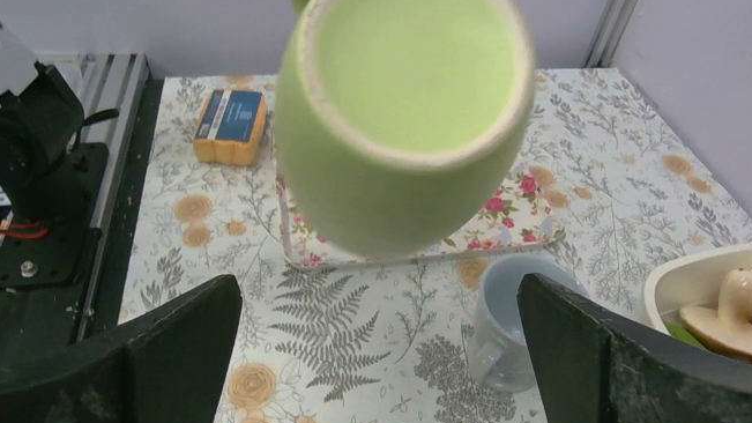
### Estimate the distance between the camera and the green mug at (406, 93).
11.7 centimetres

